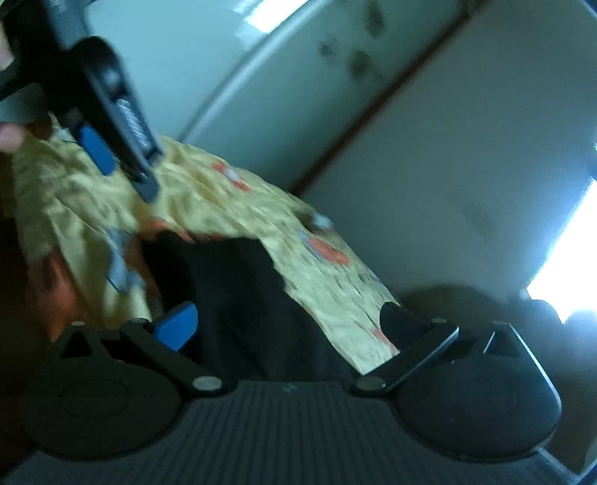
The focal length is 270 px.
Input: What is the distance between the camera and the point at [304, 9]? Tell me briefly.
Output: 647 millimeters or so.
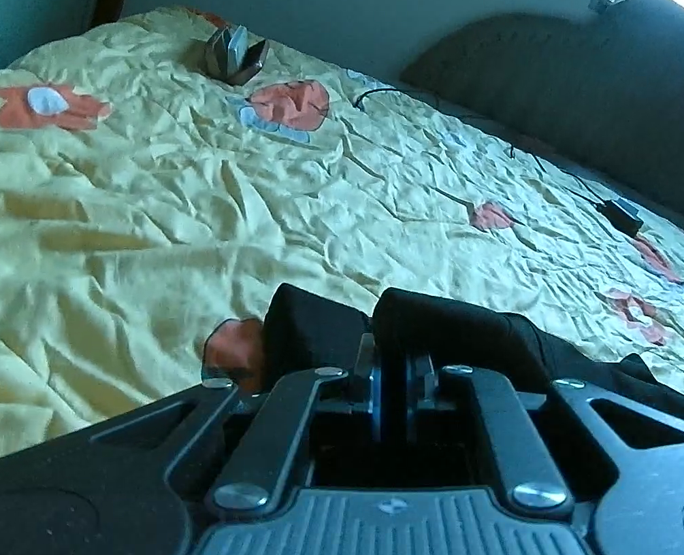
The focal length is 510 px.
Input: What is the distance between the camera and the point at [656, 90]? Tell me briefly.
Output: 1148 millimeters or so.
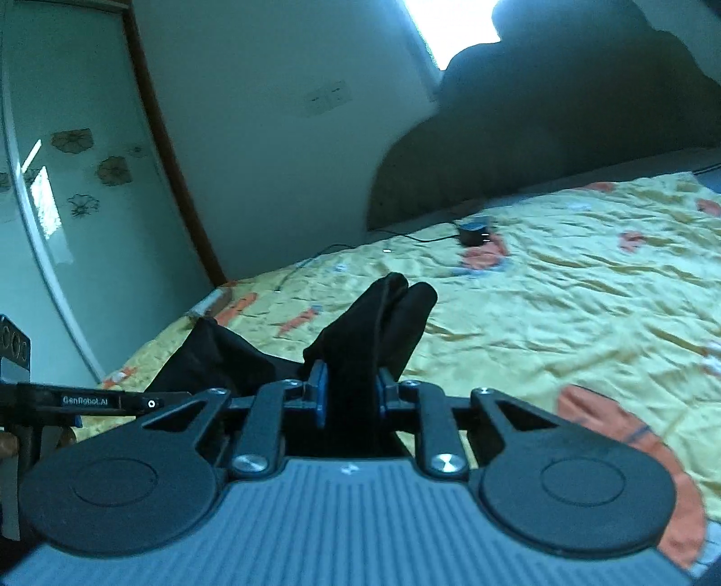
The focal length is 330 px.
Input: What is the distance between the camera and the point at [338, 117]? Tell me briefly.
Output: 1162 millimeters or so.
